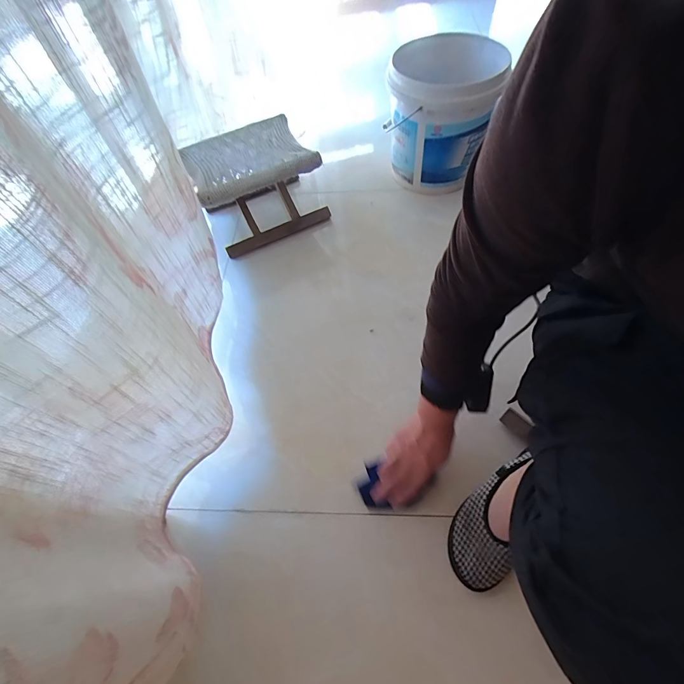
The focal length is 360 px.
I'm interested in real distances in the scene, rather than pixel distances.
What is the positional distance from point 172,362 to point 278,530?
324 millimetres

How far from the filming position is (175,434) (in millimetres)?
474

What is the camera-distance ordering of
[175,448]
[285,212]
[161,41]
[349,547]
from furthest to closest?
[285,212] → [161,41] → [349,547] → [175,448]

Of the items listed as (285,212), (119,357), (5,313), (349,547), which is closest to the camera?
(5,313)

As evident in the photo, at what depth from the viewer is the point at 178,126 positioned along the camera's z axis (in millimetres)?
775

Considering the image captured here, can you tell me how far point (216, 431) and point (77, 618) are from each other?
285 millimetres

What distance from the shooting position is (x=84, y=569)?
0.32 meters

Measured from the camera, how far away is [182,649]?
1.376 feet

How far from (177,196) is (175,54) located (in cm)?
32.7

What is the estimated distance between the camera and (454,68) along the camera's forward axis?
822mm

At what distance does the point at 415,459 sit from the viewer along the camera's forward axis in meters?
0.54

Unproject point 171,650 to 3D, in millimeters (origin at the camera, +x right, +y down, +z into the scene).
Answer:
(-188, 340, 396)

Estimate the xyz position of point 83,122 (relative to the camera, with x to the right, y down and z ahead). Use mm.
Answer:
(-270, -230, 376)

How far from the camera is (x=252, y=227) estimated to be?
85.5cm

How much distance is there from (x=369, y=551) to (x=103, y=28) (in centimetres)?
72.5

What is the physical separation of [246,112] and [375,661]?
3.530 feet

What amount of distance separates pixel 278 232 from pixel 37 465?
0.69m

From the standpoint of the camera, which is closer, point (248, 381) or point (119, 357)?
point (119, 357)

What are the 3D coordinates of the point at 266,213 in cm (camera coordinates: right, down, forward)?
(-21.7, -36.8, 102.7)

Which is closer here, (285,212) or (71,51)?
(71,51)

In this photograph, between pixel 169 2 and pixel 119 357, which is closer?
pixel 119 357

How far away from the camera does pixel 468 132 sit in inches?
32.09

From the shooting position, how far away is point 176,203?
1.732ft
